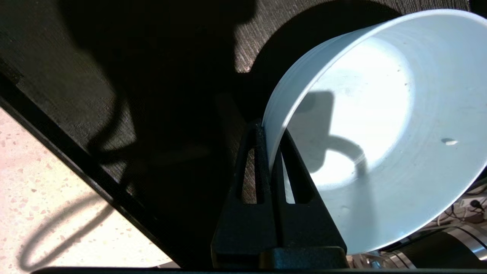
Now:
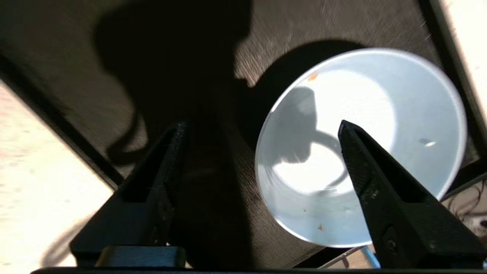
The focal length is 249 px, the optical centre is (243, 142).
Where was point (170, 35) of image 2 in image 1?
out of view
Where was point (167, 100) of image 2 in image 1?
[145, 69]
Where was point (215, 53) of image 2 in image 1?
[205, 9]
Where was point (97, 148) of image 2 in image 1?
[61, 126]
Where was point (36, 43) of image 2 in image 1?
out of view
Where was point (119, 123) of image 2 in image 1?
[86, 96]
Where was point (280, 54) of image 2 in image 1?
[287, 15]
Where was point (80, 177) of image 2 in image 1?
[43, 159]
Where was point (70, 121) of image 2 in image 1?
[23, 91]
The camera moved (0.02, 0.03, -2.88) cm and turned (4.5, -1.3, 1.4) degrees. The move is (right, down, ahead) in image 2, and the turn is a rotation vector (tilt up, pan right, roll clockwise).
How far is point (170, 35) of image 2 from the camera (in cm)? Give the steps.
Match in image 1: out of view, so can't triangulate
Depth by eye ≈ 16.0 cm
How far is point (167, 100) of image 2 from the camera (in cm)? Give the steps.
Match in image 1: (145, 69)
Lens distortion: small
With the camera's turn undone = (145, 69) rotated by (-4.5, 1.3, -1.4) degrees = (152, 93)
Parallax in x = 152 - 167 = -15 px
Pixels from centre = 152 - 243 = -91 px
Depth = (focal length × move right - pixels from centre × move ahead) / parallax = (249 × 0.02 - (-91) × (-2.88)) / (-15) = (4.98 - 262.08) / (-15) = -257.1 / (-15) = 17.1 cm
